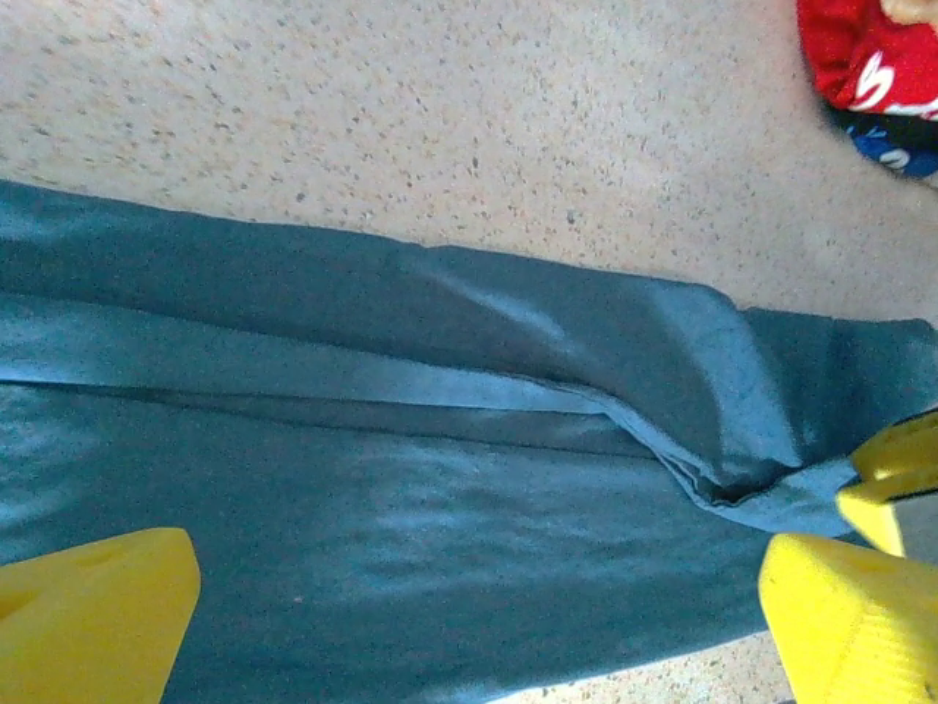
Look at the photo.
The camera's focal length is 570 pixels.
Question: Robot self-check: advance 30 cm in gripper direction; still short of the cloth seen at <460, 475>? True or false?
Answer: False

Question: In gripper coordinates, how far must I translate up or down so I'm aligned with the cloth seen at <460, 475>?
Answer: 10.2 cm down

